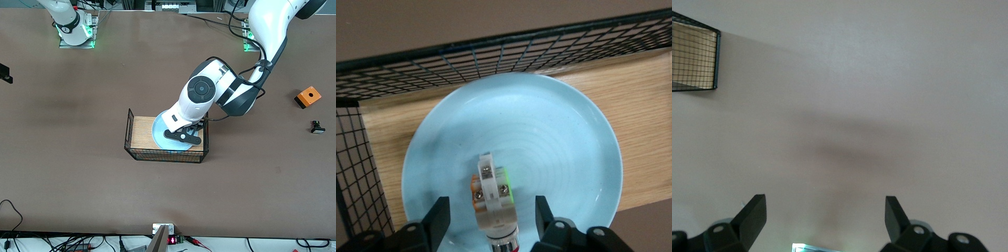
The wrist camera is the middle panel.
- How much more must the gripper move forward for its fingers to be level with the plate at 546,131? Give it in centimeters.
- The plate at 546,131: 2 centimeters.
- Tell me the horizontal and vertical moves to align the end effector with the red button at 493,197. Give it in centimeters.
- 0 centimeters to the right and 1 centimeter up in the gripper frame.
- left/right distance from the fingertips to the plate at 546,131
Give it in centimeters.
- That's 5 centimeters to the right.
